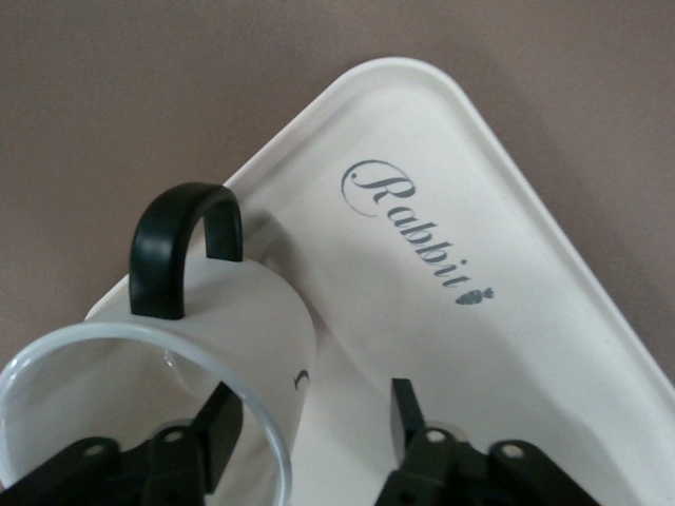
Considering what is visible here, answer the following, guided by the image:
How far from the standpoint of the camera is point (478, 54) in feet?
0.531

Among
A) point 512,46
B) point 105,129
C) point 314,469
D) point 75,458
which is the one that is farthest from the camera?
point 314,469

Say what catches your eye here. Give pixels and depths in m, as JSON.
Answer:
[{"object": "white cup", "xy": [158, 369], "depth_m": 0.192}]

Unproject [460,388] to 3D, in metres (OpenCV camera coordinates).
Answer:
(0.059, 0.065, 0.203)

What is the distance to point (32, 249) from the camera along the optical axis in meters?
0.202

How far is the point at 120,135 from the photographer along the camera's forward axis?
0.182 meters

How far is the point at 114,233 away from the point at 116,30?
0.089 meters

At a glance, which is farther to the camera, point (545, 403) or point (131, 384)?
point (545, 403)

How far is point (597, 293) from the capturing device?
178 mm

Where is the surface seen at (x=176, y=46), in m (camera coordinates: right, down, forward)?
(-0.069, -0.088, 0.170)

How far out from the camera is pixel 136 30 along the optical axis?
16.9cm

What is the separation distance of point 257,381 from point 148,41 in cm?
14.8

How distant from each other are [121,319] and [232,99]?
10.5cm

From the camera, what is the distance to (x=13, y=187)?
7.61 inches

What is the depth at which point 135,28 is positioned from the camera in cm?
16.9

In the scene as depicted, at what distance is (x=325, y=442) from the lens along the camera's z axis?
0.717 feet

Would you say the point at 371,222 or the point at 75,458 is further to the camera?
the point at 371,222

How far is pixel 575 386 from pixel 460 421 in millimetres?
58
